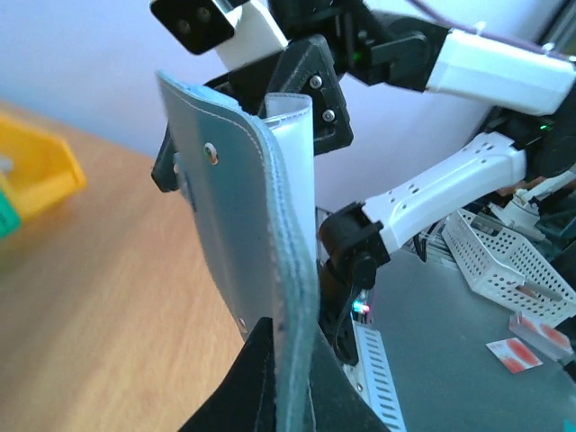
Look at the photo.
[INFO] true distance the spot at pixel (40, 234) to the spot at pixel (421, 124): 65.9 cm.
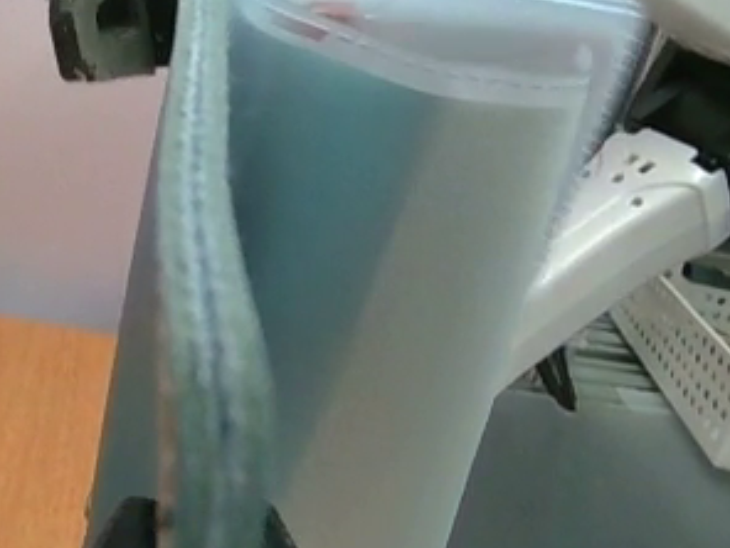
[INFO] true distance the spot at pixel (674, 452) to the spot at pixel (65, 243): 49.9 cm.
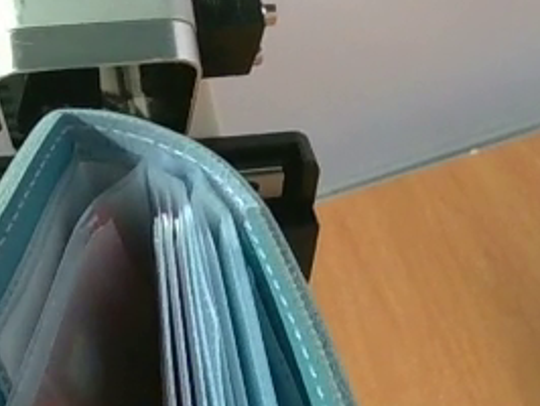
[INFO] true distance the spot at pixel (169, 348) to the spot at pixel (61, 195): 3.3 cm.
